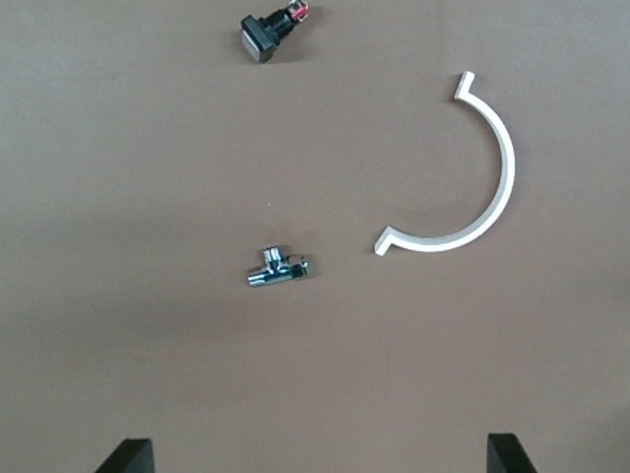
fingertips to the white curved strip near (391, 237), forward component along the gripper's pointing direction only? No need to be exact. 40 centimeters.
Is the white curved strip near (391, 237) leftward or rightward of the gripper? Right.
